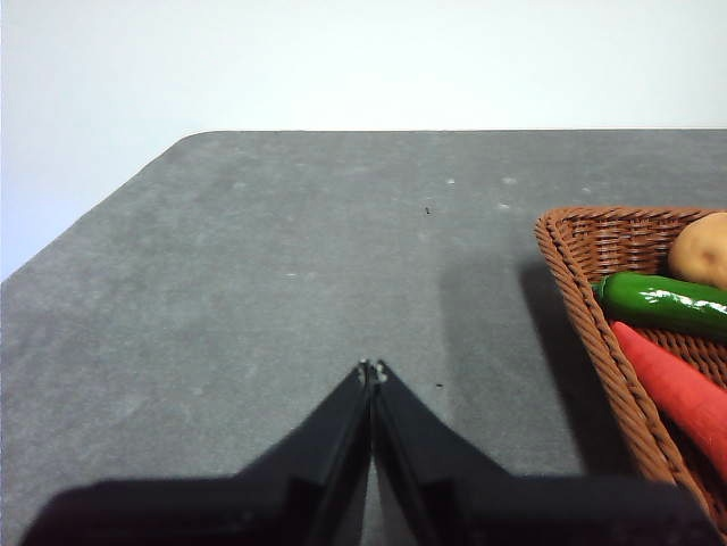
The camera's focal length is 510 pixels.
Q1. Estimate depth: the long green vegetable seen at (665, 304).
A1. 315 millimeters.

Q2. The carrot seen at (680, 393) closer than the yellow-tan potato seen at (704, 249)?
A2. Yes.

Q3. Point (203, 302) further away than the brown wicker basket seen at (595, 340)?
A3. Yes.

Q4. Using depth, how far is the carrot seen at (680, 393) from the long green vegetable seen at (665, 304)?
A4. 85 millimeters.

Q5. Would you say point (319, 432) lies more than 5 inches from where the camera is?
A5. No.

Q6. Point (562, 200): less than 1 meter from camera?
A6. Yes.

